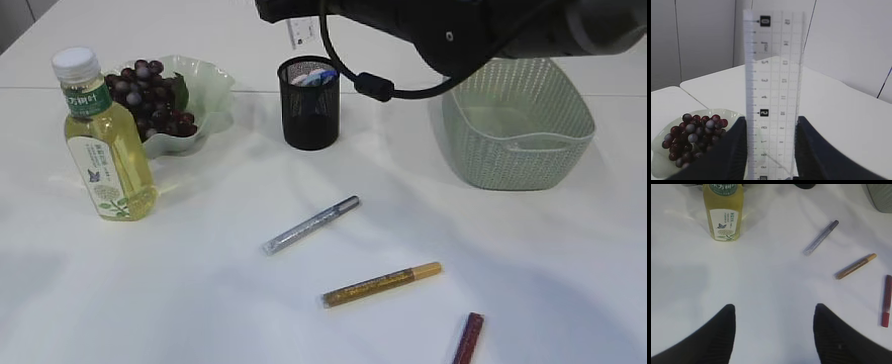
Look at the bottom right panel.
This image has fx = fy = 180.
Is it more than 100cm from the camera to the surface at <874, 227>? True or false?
False
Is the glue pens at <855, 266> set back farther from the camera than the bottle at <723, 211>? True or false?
True
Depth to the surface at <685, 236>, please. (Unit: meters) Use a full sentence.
Along the camera's viewing axis, the surface at <685, 236> is 0.38m out.
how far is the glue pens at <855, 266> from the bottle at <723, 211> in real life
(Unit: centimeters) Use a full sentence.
The vector from the bottle at <723, 211> to the glue pens at <855, 266> has a length of 33cm.
